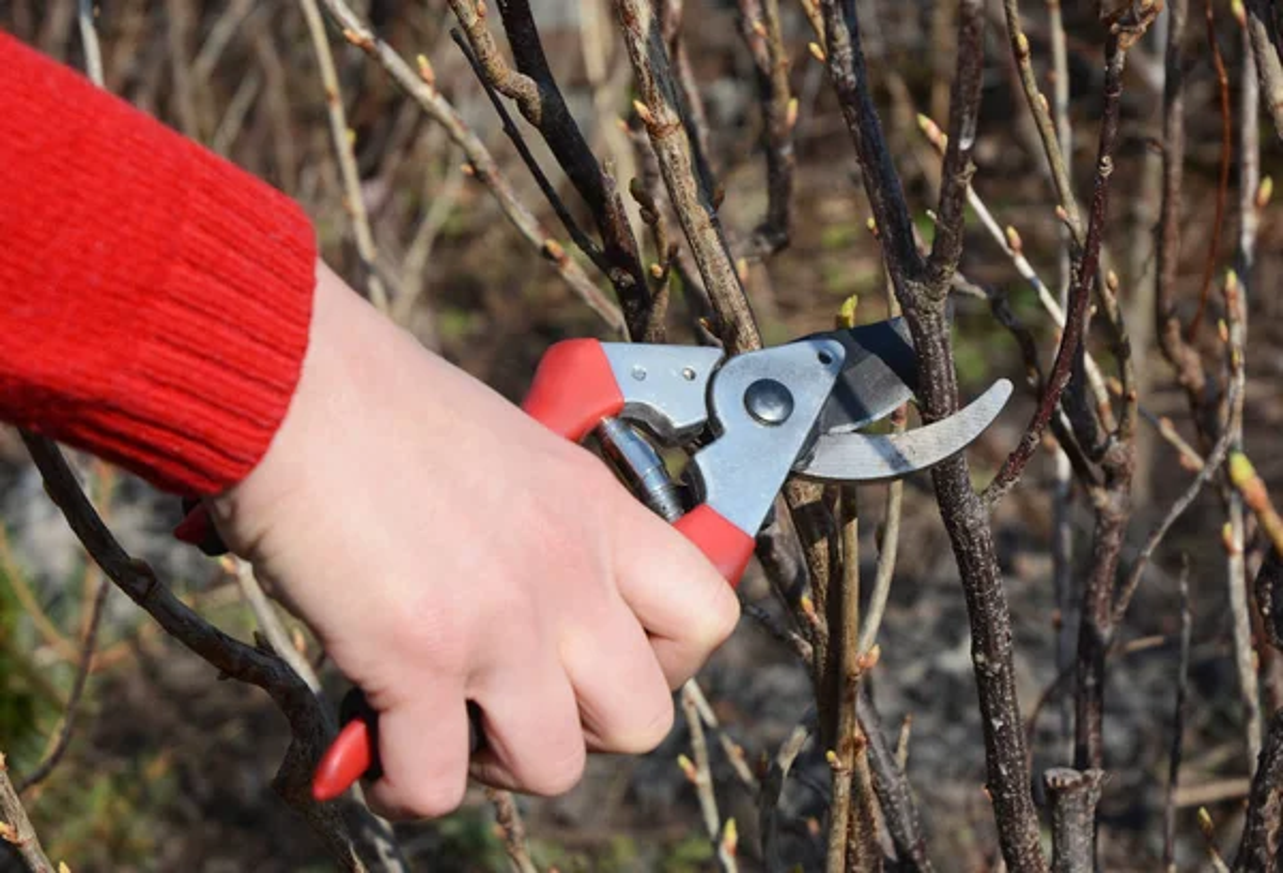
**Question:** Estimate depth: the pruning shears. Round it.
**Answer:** 59 centimeters

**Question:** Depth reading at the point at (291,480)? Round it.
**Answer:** 50 centimeters

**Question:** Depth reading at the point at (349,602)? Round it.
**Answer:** 51 centimeters

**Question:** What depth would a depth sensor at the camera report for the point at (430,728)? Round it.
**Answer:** 51 centimeters

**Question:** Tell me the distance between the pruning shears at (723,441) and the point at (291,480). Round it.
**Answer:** 13 centimeters

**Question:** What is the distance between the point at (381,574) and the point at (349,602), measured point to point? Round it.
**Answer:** 1 centimeter

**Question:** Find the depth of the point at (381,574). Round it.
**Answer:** 51 centimeters

